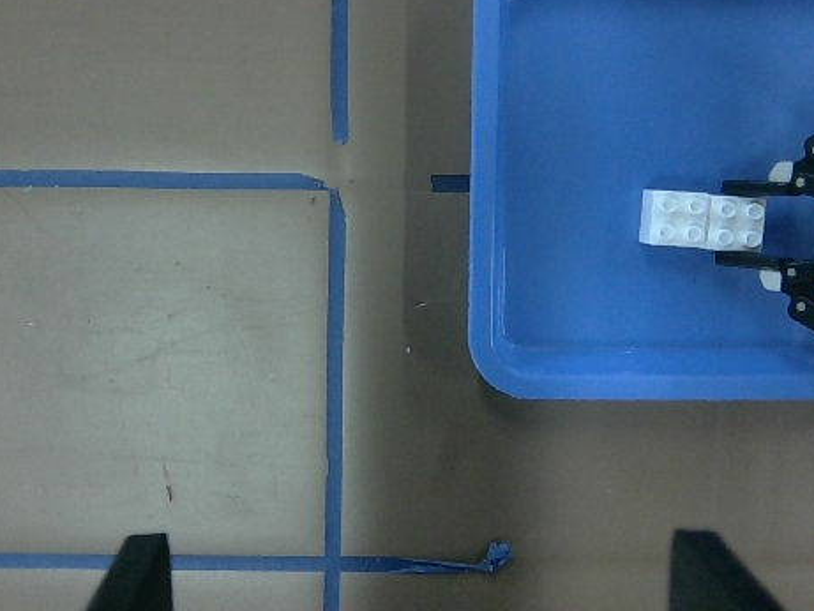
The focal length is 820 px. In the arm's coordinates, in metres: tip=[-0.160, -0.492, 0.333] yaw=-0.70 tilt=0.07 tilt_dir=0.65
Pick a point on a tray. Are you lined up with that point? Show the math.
Tray: pixel (677, 59)
Spot straight below the gripper: (378, 314)
Offset right in the picture ≈ 0.181 m
Offset up in the picture ≈ 0.150 m
Picture right, in the arm's axes = (cos(yaw), sin(yaw)) = (cos(-0.70), sin(-0.70)) = (0.765, -0.644)
Picture up, in the arm's axes = (-sin(yaw), cos(yaw)) = (0.644, 0.765)
Move = offset right · picture right + offset up · picture up = 0.181 · (0.765, -0.644) + 0.150 · (0.644, 0.765) = (0.235, -0.002) m
Goal = tip + move = (-0.160, -0.492) + (0.235, -0.002) = (0.075, -0.494) m
Length of the move = √(0.235² + (-0.002)²) = 0.235 m
Lined up (within 0.02 m)? 0.235 ≥ 0.02, so no
